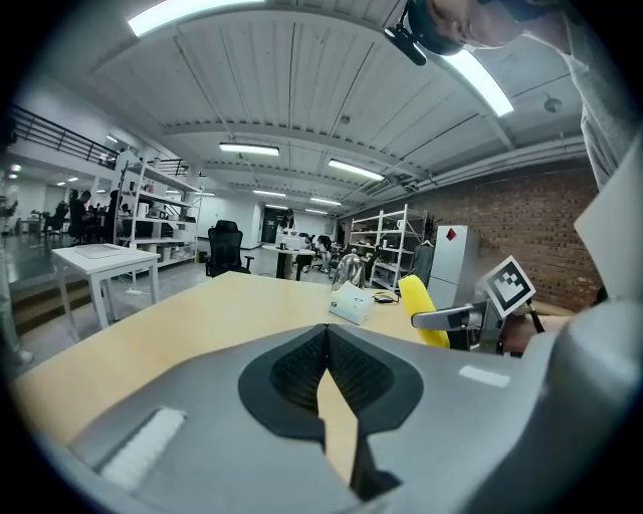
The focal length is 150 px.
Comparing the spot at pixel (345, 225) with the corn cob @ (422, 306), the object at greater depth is the spot at pixel (345, 225).
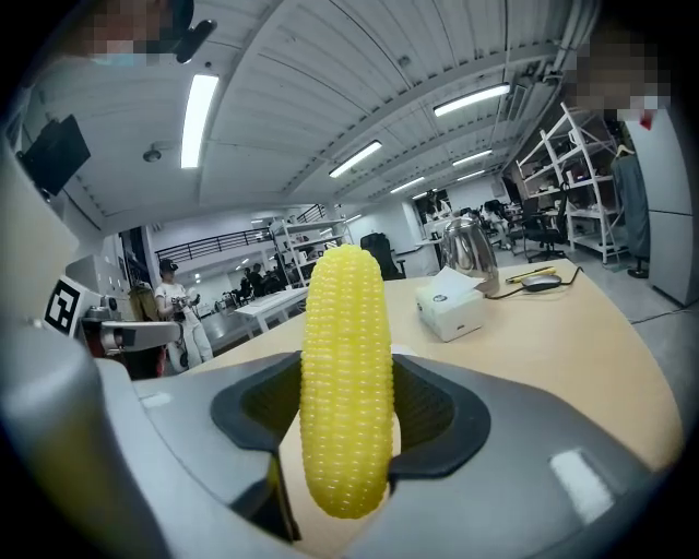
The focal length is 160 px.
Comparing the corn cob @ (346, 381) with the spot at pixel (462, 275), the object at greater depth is the spot at pixel (462, 275).
